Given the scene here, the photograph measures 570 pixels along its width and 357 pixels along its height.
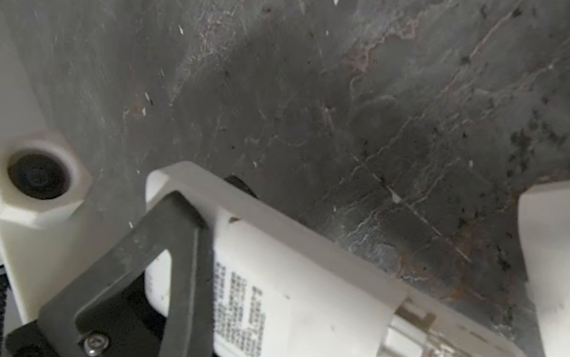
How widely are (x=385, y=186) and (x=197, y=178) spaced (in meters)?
0.07

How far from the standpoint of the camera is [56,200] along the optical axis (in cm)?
21.6

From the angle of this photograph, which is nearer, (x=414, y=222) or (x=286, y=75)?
(x=414, y=222)

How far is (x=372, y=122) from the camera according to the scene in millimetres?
169

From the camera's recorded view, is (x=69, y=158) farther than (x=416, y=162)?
Yes

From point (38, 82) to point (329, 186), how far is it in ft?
1.45

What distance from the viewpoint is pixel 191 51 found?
266mm

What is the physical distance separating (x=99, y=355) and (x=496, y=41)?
0.15 m

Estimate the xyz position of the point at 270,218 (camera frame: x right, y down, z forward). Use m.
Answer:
(-0.003, 0.012, 0.142)

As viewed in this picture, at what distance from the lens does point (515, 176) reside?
0.12m

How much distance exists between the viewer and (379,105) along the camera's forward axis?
164mm

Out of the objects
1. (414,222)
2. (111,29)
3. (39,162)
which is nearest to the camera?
(414,222)

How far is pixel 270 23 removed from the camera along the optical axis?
8.07 inches

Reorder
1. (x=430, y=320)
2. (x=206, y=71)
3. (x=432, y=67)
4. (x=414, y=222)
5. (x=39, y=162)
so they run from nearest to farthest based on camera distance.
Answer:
(x=430, y=320) → (x=432, y=67) → (x=414, y=222) → (x=39, y=162) → (x=206, y=71)

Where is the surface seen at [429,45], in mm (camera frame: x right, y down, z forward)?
(45, -39, 141)

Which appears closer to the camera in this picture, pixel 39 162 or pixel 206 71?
pixel 39 162

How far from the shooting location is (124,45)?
33.7cm

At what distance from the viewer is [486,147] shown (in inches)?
5.19

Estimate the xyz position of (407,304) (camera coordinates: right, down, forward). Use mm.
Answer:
(32, 31, 115)

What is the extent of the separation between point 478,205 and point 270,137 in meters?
0.11

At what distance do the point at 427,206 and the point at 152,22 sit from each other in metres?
0.20

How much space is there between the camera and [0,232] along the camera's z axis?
210 millimetres
